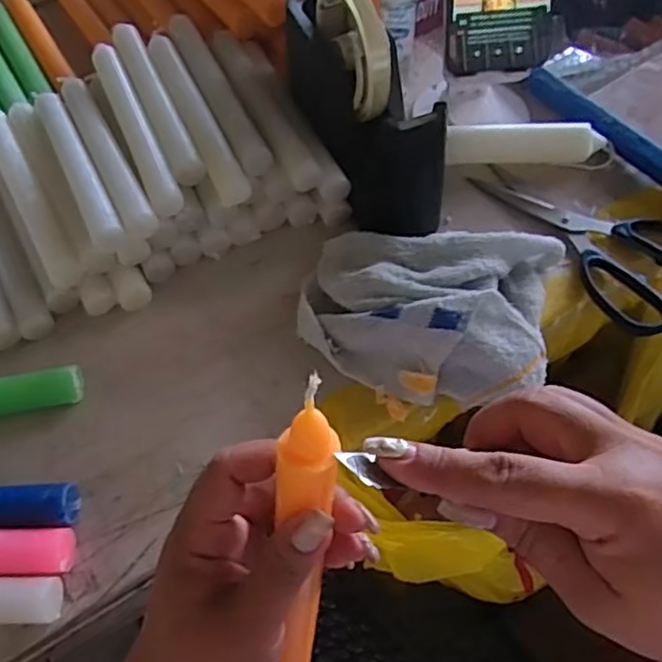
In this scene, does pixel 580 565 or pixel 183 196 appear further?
pixel 183 196

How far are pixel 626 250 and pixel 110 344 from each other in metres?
0.361

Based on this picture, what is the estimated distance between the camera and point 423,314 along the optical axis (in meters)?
0.388

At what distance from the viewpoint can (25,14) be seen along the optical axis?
63.7 cm

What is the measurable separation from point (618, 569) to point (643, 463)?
0.036m

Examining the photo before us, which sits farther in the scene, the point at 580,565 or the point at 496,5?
the point at 496,5

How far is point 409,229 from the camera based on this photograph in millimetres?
453

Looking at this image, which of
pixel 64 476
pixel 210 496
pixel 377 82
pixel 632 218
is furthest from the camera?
pixel 632 218

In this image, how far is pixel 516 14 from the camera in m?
0.465

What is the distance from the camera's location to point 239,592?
240mm

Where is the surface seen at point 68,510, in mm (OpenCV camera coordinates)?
(-146, 100, 354)

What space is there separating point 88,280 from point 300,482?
275 millimetres

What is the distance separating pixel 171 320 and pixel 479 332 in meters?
0.207

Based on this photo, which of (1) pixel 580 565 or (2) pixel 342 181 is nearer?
(1) pixel 580 565

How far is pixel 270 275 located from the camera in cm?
46.3

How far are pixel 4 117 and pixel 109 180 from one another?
141 millimetres

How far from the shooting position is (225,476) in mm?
256

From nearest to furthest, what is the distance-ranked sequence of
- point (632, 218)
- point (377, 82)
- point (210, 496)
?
point (210, 496), point (377, 82), point (632, 218)

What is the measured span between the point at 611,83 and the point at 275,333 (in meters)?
0.428

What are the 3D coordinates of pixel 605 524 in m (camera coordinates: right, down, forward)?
(0.087, 0.061, 0.206)

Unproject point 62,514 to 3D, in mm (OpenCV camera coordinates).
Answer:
(-147, 100, 349)

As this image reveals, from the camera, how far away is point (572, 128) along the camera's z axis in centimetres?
49.3

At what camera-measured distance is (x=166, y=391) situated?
41.5 centimetres
